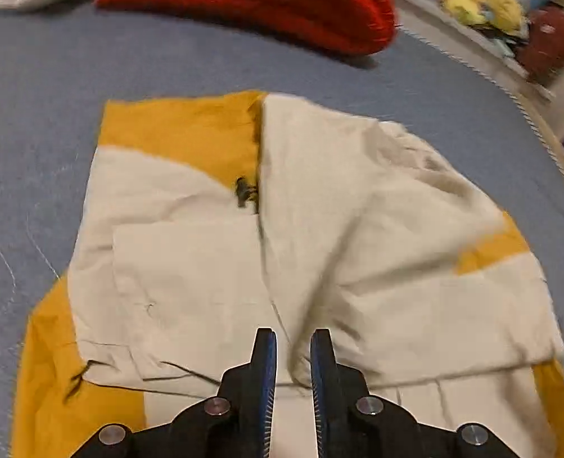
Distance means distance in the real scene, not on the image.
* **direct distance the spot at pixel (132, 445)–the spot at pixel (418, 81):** 34.0 inches
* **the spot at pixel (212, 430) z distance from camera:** 2.7 inches
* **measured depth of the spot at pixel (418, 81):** 28.9 inches
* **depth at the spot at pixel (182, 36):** 19.6 inches
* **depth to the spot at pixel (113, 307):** 8.2 inches
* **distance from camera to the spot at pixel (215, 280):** 9.7 inches
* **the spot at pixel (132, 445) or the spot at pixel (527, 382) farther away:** the spot at pixel (527, 382)
